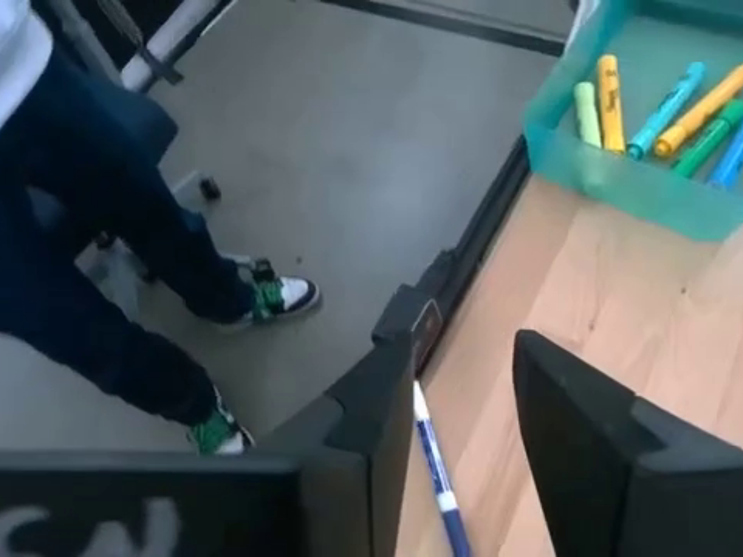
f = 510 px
how far forward along the gripper's axis is the blue marker at (440, 480) relative to the finger tips
Answer:
Approximately 17.0 cm.
In its own camera frame, must the tool tip rise or drop to point straight at the blue marker at (440, 480)?
Answer:
Down.
